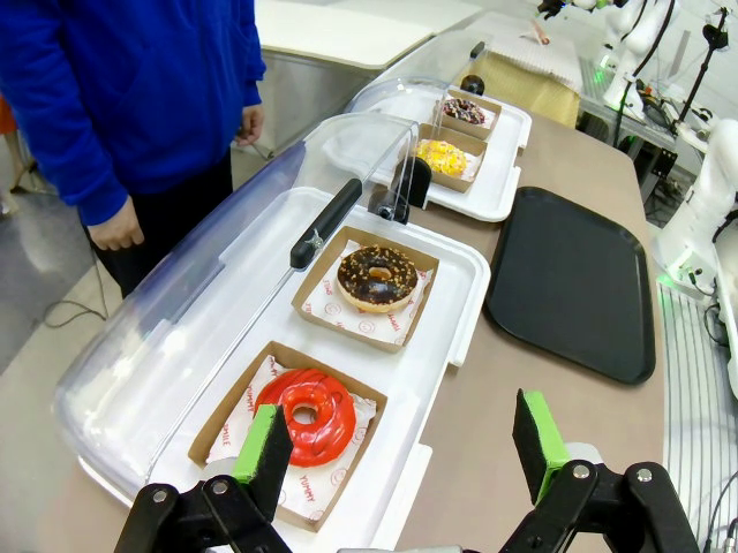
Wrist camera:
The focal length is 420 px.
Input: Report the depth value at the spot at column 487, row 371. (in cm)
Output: Approximately 45.2 centimeters.
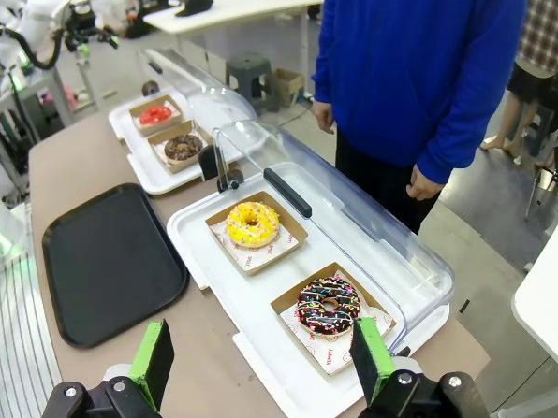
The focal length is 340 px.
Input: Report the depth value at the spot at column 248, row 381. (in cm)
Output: Approximately 43.4 centimeters.
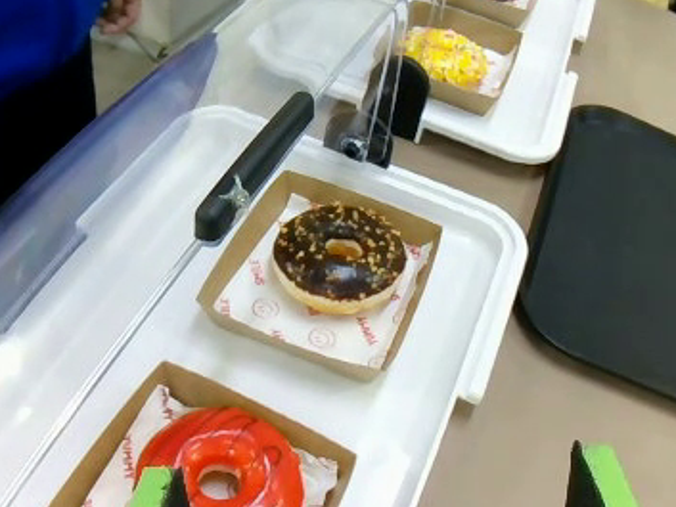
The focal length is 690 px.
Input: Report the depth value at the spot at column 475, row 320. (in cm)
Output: Approximately 48.6 centimeters.
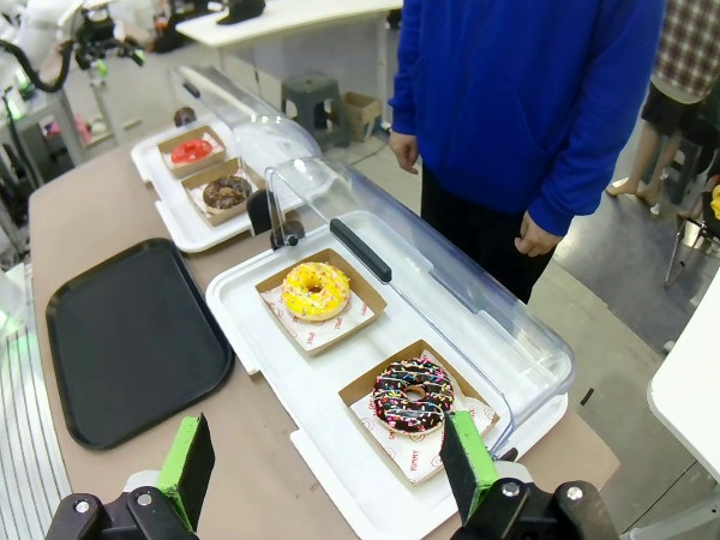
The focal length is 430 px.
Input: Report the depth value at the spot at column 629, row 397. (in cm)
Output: Approximately 136.2 centimeters.
